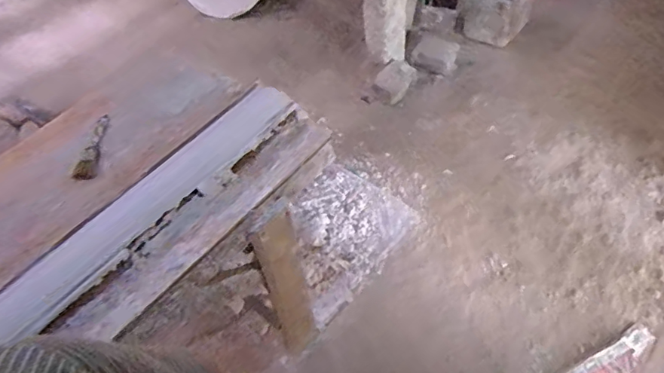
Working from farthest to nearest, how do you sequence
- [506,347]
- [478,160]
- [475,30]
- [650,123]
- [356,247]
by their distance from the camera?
[475,30] → [650,123] → [478,160] → [356,247] → [506,347]

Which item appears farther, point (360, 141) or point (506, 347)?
point (360, 141)

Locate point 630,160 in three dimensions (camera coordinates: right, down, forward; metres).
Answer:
(1.360, -0.117, 2.258)

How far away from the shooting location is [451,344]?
1675 millimetres

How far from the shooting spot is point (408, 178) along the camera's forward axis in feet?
7.085

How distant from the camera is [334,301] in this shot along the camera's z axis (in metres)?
1.801

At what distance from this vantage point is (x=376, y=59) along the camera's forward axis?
2.477 meters

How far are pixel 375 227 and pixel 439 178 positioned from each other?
0.383 meters

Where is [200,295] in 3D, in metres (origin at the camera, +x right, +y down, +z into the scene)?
(-0.285, 0.238, 1.078)

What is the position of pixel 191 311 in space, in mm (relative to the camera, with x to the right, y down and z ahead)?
(-309, 274, 1087)

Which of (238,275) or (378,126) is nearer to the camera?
(238,275)

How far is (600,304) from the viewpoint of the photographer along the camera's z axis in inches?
69.19

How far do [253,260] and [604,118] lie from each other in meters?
2.019

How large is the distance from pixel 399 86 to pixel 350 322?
1184 mm

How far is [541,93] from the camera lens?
251.3cm

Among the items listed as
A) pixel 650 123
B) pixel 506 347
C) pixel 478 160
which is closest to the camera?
pixel 506 347

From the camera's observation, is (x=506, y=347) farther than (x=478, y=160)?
No

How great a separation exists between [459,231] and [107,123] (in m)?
1.310

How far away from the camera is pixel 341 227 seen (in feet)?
6.468

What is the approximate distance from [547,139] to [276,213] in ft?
5.099

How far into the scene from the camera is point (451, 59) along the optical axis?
2.606 meters

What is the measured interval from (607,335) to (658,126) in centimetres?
117.7

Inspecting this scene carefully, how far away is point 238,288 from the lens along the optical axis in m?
1.169
